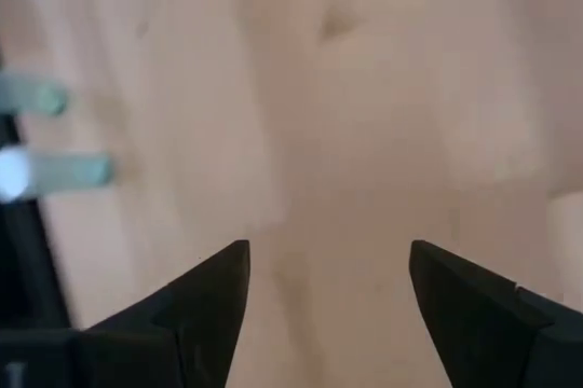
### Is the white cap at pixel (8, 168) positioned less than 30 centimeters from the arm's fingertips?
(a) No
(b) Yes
(b) Yes

